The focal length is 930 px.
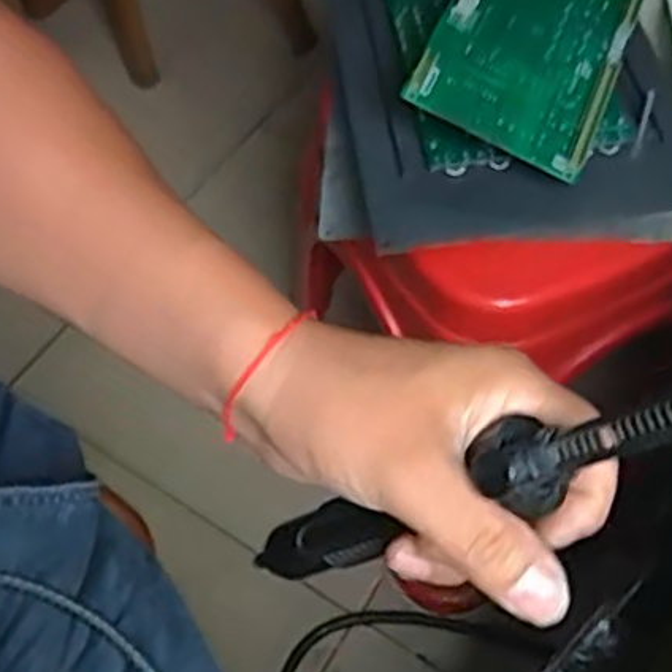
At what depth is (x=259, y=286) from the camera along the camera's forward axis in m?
0.339

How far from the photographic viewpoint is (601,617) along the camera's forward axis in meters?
0.473

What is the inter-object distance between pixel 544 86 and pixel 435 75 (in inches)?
2.88

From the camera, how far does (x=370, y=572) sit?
96.1 cm

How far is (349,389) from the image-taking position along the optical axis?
0.312 meters

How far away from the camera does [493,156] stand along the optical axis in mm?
578

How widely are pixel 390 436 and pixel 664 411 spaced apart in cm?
8.7

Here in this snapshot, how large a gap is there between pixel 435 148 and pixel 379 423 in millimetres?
321

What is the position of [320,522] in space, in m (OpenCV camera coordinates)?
(-0.005, 0.074, 0.388)

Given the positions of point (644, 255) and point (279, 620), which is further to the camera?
point (279, 620)

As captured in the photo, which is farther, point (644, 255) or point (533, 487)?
point (644, 255)

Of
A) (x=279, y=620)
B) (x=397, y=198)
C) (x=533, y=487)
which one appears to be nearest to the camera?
(x=533, y=487)

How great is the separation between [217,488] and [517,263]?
1.636 feet

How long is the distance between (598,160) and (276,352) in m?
0.347

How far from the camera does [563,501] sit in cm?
31.0

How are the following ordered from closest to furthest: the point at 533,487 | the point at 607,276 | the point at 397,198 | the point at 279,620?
the point at 533,487 → the point at 397,198 → the point at 607,276 → the point at 279,620

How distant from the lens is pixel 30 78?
0.356m

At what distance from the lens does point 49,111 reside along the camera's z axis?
35.5 centimetres

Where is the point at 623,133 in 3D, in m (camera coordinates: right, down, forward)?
(0.189, -0.132, 0.582)

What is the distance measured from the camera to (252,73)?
4.557 ft

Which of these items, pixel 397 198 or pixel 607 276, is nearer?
pixel 397 198

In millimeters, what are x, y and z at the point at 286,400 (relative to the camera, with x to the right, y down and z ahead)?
(-16, 21, 322)
